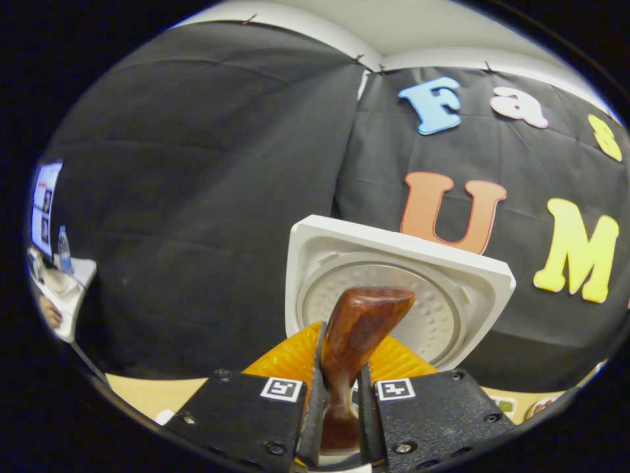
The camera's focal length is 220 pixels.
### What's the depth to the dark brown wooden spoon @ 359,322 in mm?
About 73mm.

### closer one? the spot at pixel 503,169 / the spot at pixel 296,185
The spot at pixel 503,169 sits closer.

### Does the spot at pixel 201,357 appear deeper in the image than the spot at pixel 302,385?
yes

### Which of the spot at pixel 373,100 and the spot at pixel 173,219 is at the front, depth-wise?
The closer one is the spot at pixel 173,219.

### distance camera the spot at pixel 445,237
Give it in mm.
514mm.

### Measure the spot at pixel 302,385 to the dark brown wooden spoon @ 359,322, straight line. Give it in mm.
That's roughly 38mm.

